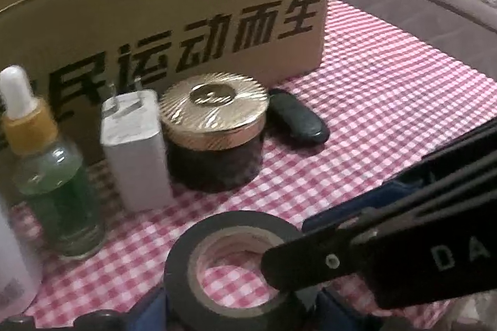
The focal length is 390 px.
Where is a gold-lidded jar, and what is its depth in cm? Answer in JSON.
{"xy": [211, 114], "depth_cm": 18.6}
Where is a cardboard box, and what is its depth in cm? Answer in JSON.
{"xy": [170, 0], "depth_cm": 18.7}
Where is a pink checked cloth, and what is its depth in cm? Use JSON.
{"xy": [392, 97], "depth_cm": 27.5}
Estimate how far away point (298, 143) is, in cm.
23.6
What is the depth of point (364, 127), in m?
0.248
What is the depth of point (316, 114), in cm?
25.7
